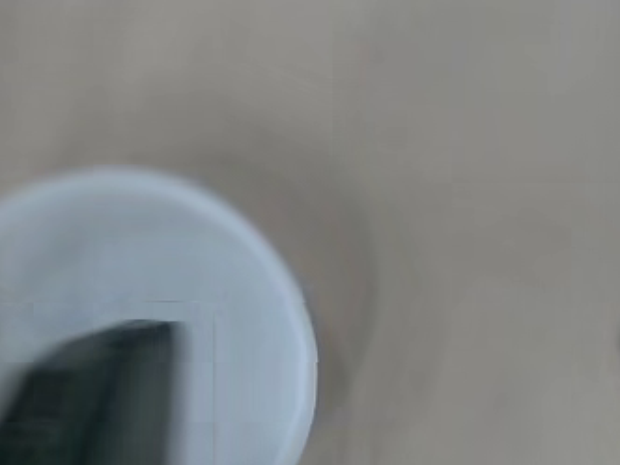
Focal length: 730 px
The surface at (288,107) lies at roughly 13 centimeters from the camera.
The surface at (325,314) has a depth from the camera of 13 centimeters.
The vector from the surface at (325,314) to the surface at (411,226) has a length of 2 centimeters.
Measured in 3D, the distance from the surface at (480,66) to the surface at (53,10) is 8 centimeters.
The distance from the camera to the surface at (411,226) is 13 centimeters.
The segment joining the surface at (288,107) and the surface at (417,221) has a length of 3 centimeters.
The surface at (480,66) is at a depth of 13 centimeters.
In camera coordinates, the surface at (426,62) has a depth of 13 centimeters.
